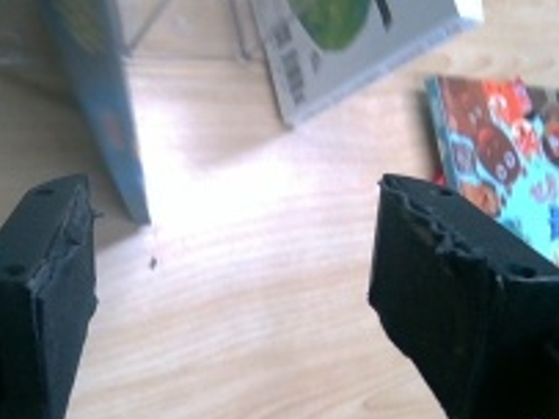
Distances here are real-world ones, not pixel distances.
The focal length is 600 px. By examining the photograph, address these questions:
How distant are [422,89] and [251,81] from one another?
149mm

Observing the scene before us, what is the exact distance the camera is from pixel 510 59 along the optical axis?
1.751 feet

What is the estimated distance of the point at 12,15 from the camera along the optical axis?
0.29 m

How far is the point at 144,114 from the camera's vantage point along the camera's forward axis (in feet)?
1.06

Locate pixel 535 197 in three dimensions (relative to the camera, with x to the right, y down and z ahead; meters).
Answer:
(0.182, -0.009, 0.470)

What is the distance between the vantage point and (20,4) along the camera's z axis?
0.30 metres

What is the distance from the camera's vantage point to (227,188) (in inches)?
13.55

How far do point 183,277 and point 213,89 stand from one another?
115 mm

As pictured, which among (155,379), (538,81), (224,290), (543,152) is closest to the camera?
(155,379)

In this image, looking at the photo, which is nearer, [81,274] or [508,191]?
[81,274]

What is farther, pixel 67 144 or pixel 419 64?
pixel 419 64

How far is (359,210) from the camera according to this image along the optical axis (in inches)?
15.65

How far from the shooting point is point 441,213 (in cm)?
9.2

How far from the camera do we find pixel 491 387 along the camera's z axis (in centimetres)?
7.9

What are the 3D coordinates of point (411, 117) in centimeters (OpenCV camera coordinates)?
(9.1, -6.6, 44.7)

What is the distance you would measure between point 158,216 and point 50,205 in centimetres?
23.1

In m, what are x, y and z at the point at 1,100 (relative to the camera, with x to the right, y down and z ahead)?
(-0.138, -0.055, 0.279)

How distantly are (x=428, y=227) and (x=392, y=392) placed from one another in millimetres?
311

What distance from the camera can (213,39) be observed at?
36.2 cm

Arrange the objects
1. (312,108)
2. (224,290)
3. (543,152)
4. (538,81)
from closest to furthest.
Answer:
(224,290) → (312,108) → (543,152) → (538,81)

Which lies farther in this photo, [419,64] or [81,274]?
[419,64]
